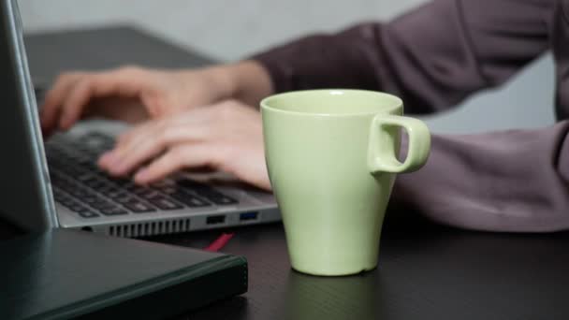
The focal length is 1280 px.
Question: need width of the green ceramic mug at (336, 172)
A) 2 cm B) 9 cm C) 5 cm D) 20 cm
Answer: B

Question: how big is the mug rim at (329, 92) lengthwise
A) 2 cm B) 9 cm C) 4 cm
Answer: B

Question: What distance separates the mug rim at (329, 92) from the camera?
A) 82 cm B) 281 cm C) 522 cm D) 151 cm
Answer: A

